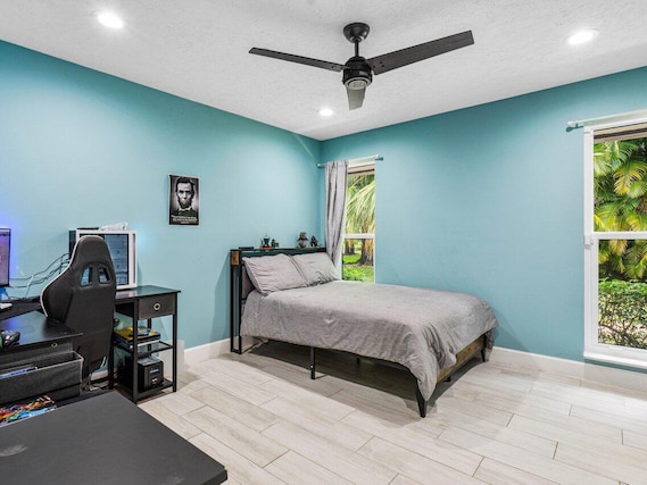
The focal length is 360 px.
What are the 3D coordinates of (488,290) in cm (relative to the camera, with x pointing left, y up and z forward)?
(-168, -49, 369)

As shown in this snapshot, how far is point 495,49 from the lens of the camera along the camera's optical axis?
8.69ft

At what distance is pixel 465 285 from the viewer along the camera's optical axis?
382 cm

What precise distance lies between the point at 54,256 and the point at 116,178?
2.59ft

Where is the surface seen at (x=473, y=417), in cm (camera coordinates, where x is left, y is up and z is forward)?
(-103, -120, 249)

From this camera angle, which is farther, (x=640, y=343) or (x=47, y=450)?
(x=640, y=343)

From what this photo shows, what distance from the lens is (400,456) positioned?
2065 mm

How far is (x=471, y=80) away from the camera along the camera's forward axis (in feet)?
10.4

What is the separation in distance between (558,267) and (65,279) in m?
3.84

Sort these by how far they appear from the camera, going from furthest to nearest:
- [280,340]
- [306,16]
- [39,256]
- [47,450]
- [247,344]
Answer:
[247,344] > [280,340] > [39,256] > [306,16] > [47,450]

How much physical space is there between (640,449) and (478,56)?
110 inches

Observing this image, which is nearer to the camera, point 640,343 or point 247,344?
point 640,343

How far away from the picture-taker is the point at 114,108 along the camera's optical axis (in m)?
3.09

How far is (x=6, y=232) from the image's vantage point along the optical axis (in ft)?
7.94

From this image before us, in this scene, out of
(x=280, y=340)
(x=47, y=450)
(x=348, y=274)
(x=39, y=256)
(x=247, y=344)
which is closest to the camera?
(x=47, y=450)

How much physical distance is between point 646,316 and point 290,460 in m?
3.17

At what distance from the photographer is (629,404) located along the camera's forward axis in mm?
2683

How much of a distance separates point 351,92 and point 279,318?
6.85 feet

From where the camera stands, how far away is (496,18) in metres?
2.30

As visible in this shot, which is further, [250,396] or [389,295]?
[389,295]

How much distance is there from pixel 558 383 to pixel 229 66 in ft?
12.5

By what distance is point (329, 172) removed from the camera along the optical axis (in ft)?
16.2

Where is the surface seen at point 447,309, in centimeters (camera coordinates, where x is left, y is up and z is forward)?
(-101, -55, 296)
